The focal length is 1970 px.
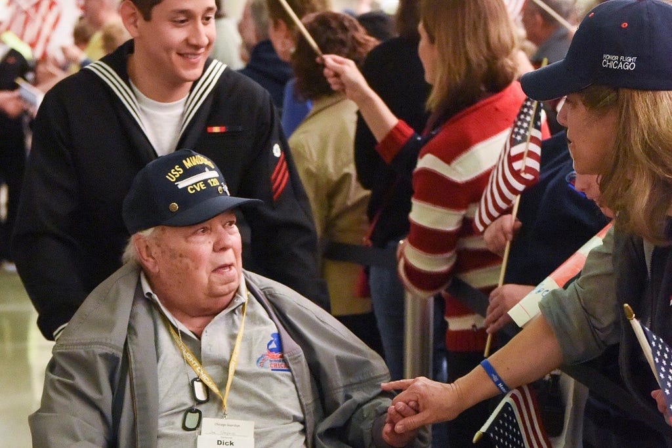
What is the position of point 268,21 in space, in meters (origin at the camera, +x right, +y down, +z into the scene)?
(-0.41, -1.21, 11.77)

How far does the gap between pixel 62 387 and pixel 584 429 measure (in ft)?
4.58

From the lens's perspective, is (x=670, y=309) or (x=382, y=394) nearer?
(x=670, y=309)

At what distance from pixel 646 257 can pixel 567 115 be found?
0.40 m

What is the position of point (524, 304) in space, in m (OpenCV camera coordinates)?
(0.54, 0.23, 5.66)

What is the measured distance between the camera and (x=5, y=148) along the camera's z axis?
1678cm

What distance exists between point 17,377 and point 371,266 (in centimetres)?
403

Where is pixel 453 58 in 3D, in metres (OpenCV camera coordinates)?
(0.39, -0.55, 6.60)

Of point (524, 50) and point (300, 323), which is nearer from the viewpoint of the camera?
point (300, 323)

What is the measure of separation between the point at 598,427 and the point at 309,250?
5.69ft

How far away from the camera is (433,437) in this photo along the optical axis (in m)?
7.66

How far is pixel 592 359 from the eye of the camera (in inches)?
201

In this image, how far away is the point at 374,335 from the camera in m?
9.20

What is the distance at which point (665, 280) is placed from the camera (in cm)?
425

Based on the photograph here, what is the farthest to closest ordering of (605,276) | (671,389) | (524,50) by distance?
(524,50) > (605,276) > (671,389)

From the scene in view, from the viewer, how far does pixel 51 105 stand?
608cm

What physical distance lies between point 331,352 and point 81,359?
31.9 inches

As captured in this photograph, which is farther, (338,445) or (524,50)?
(524,50)

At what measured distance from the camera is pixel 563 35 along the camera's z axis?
1077cm

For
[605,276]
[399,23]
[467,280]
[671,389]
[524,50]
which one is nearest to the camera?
[671,389]

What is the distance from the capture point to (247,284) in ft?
19.4

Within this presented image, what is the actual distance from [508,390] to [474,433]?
162 centimetres

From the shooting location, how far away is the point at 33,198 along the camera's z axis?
19.5ft
